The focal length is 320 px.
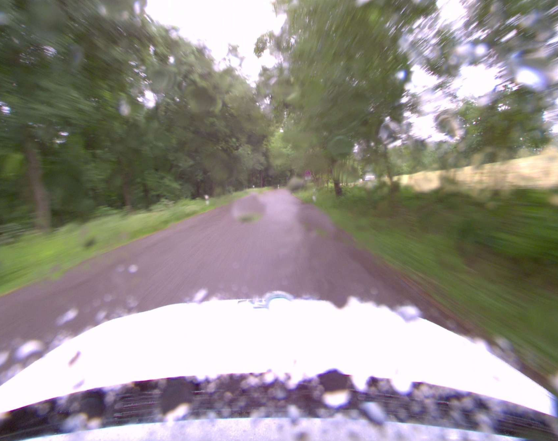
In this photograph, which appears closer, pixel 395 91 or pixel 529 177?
pixel 395 91

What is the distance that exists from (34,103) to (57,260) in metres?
7.06

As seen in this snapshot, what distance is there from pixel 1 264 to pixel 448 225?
8903mm

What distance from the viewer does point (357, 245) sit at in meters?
7.71

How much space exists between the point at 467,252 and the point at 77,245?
28.4 feet

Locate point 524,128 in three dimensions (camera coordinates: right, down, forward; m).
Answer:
(7.72, -2.89, 10.33)

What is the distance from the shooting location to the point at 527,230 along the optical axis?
5.35m

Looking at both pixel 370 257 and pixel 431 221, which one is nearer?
pixel 370 257

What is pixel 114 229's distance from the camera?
9.52 metres

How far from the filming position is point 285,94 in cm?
664

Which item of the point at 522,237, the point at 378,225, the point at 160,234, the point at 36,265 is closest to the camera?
the point at 522,237

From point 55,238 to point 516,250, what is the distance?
10.5 meters

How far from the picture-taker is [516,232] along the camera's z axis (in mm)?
5396

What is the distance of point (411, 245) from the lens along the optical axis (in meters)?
7.91

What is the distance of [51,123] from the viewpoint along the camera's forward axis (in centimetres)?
1196

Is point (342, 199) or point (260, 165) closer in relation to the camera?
point (342, 199)

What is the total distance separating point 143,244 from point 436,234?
744 cm

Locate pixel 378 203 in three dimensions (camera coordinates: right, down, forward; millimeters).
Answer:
(4213, -762, 14039)

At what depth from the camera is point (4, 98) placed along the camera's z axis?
34.3 ft

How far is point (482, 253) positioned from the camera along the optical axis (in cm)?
620

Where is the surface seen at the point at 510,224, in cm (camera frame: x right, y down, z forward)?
(378, 4, 557)

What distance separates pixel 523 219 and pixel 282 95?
4719 millimetres

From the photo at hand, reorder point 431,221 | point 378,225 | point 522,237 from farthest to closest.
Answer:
point 378,225, point 431,221, point 522,237
